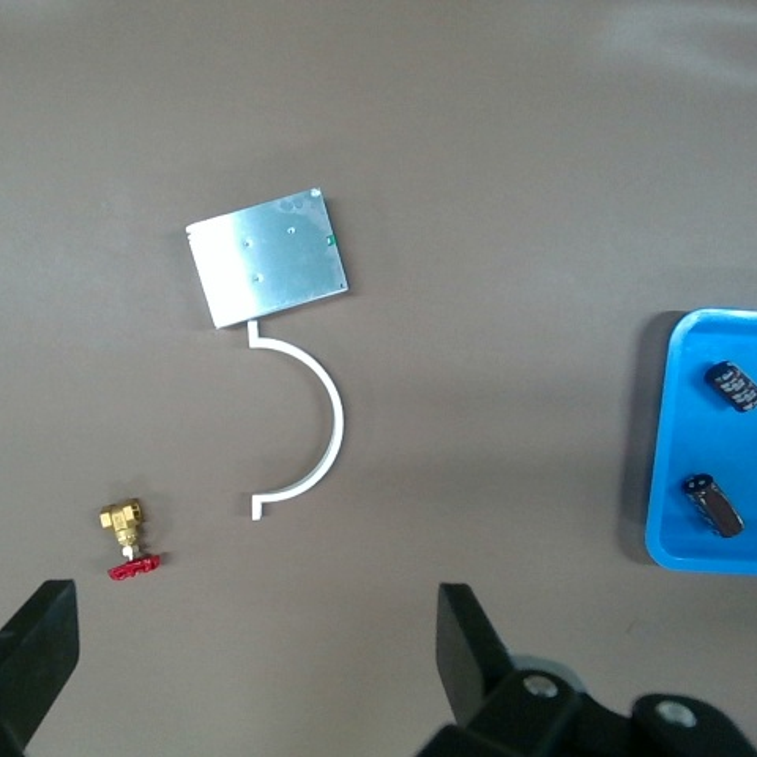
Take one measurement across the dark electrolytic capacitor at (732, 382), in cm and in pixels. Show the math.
True size ≈ 5.4 cm
Edge pixels: (715, 365), (755, 405)
Size in pixels = √((755 - 715)² + (405 - 365)²) = 57 px
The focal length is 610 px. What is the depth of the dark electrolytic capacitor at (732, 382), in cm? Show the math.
Depth = focal length · true size / size in pixels = 610 · 5.4 / 57 = 57.8 cm
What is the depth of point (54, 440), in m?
0.625
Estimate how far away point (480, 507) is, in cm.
63.4
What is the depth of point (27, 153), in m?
0.595
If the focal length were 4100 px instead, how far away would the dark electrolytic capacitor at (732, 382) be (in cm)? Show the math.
Depth = focal length · true size / size in pixels = 4100 · 5.4 / 57 = 388.4 cm
